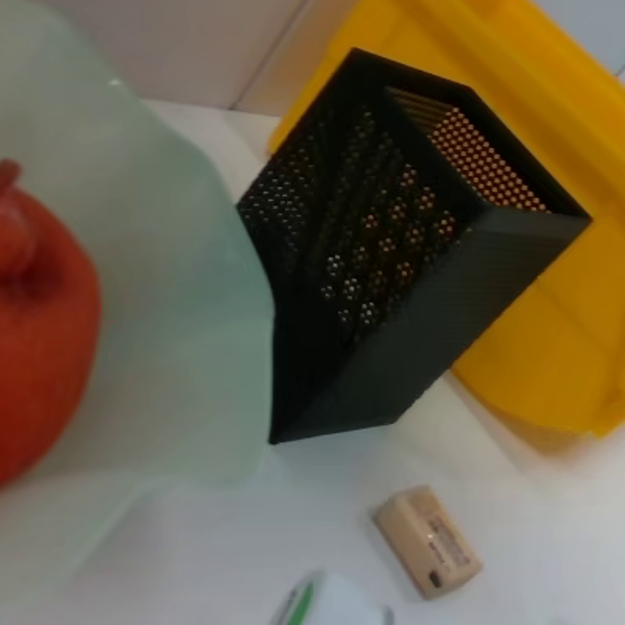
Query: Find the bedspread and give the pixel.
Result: no bedspread in view
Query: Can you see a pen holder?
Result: yes
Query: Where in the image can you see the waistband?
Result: waistband not visible
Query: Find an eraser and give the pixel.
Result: (427, 543)
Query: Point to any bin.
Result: (588, 189)
